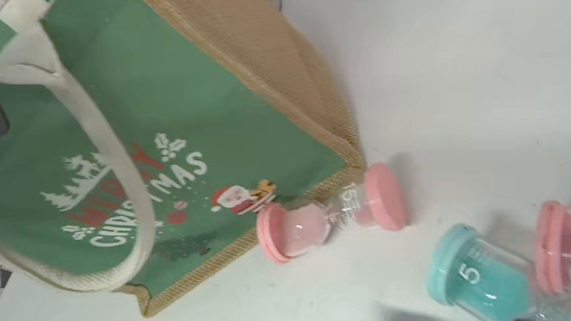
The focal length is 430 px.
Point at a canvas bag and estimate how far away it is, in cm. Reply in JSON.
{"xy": [174, 106], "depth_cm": 27.5}
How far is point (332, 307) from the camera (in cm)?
30.1
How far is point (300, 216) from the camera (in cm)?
32.9
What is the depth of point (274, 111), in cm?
30.4
